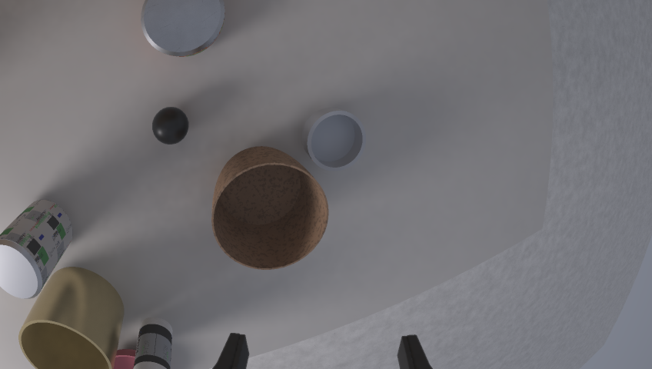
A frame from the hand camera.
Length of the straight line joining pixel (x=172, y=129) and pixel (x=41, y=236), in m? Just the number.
0.19
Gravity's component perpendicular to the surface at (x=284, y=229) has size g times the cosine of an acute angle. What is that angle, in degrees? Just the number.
83
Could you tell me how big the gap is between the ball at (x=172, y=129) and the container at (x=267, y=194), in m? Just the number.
0.05
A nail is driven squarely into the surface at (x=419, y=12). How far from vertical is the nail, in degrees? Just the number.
0
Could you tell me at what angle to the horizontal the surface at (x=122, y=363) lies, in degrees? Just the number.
0
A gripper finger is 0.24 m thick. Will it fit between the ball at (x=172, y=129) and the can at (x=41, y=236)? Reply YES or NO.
NO
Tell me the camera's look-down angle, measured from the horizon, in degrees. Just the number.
63
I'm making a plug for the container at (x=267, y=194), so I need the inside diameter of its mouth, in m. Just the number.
0.11
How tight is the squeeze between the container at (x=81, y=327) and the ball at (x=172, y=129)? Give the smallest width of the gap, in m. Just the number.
0.21
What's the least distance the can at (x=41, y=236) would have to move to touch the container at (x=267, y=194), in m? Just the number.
0.19
